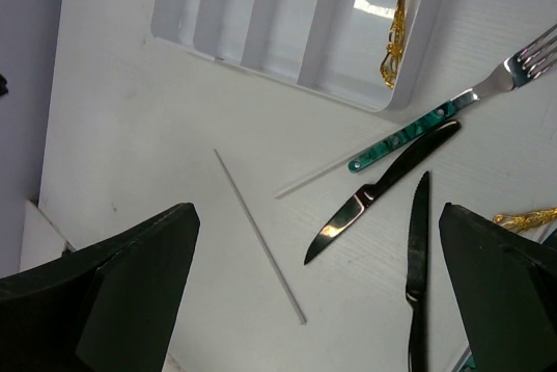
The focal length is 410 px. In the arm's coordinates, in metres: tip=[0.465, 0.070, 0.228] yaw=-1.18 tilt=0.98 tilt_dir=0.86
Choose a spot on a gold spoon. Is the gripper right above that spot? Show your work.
Gold spoon: at (389, 65)
Where the gripper would land: (474, 174)
Gap right in the picture: about -0.070 m
Gap up in the picture: about 0.095 m
Picture right, in the arm's axes = (cos(yaw), sin(yaw)) = (cos(-1.18), sin(-1.18)) = (0.381, -0.925)
Picture up, in the arm's axes = (-sin(yaw), cos(yaw)) = (0.925, 0.381)
Move = gap right * picture right + gap up * picture up = -0.070 * (0.381, -0.925) + 0.095 * (0.925, 0.381) = (0.061, 0.101) m
Goal = tip + move = (0.465, 0.070) + (0.061, 0.101) = (0.526, 0.171) m
Distance to move = sqrt(0.061^2 + 0.101^2) = 0.118 m
Lined up (within 0.02 m)? 0.118 >= 0.02, so no
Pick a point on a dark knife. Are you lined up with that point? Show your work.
Dark knife: at (438, 136)
Where the gripper would land: (474, 174)
Gap right in the picture: about -0.028 m
Gap up in the picture: about 0.031 m
Picture right, in the arm's axes = (cos(yaw), sin(yaw)) = (cos(-1.18), sin(-1.18)) = (0.381, -0.925)
Picture up, in the arm's axes = (-sin(yaw), cos(yaw)) = (0.925, 0.381)
Move = gap right * picture right + gap up * picture up = -0.028 * (0.381, -0.925) + 0.031 * (0.925, 0.381) = (0.018, 0.038) m
Goal = tip + move = (0.465, 0.070) + (0.018, 0.038) = (0.483, 0.108) m
Distance to move = sqrt(0.018^2 + 0.038^2) = 0.042 m
Lined up (within 0.02 m)? 0.042 >= 0.02, so no
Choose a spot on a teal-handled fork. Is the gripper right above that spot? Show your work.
Teal-handled fork: at (525, 65)
Where the gripper would land: (474, 174)
Gap right in the picture: about 0.038 m
Gap up in the picture: about 0.083 m
Picture right, in the arm's axes = (cos(yaw), sin(yaw)) = (cos(-1.18), sin(-1.18)) = (0.381, -0.925)
Picture up, in the arm's axes = (-sin(yaw), cos(yaw)) = (0.925, 0.381)
Move = gap right * picture right + gap up * picture up = 0.038 * (0.381, -0.925) + 0.083 * (0.925, 0.381) = (0.091, -0.004) m
Goal = tip + move = (0.465, 0.070) + (0.091, -0.004) = (0.556, 0.066) m
Distance to move = sqrt(0.091^2 + (-0.004)^2) = 0.091 m
Lined up (within 0.02 m)? 0.091 >= 0.02, so no
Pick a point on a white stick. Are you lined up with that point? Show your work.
White stick: at (258, 234)
Where the gripper would land: (474, 174)
Gap right in the picture: about -0.243 m
Gap up in the picture: about -0.077 m
Picture right, in the arm's axes = (cos(yaw), sin(yaw)) = (cos(-1.18), sin(-1.18)) = (0.381, -0.925)
Picture up, in the arm's axes = (-sin(yaw), cos(yaw)) = (0.925, 0.381)
Move = gap right * picture right + gap up * picture up = -0.243 * (0.381, -0.925) + (-0.077) * (0.925, 0.381) = (-0.164, 0.195) m
Goal = tip + move = (0.465, 0.070) + (-0.164, 0.195) = (0.301, 0.265) m
Distance to move = sqrt((-0.164)^2 + 0.195^2) = 0.255 m
Lined up (within 0.02 m)? 0.255 >= 0.02, so no
